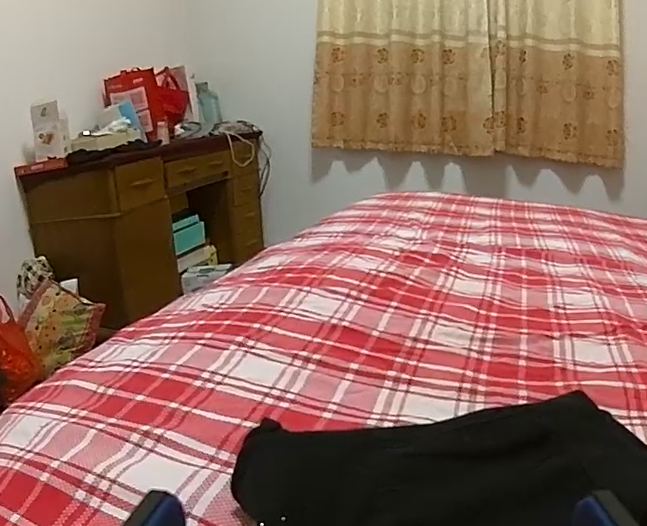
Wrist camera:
- Tell me which of the surface at (339, 261) and the surface at (477, 155) is more distant from the lens.
- Looks like the surface at (477, 155).
- Less than 0.8 m from the camera: is that where the surface at (46, 67) is?
- No
- Tell me the distance from the viewpoint to the surface at (388, 34). Round it.
- 2.2 m.
- With the surface at (135, 155) as zero, what's the depth of the surface at (267, 245)? Round it.
- Depth difference is 1.0 m.
- Find the real distance, not the image one, between the surface at (147, 370) and the surface at (46, 67). Round it.
- ~2.0 m
- the depth at the surface at (147, 370)? Round it.
- About 0.4 m.
- How far is the surface at (267, 245) to the surface at (339, 261)? Round it.
- They're about 2.0 m apart.
- Can you estimate how far the surface at (388, 34) is from the surface at (477, 155)? Round it.
- Looks like 0.7 m.
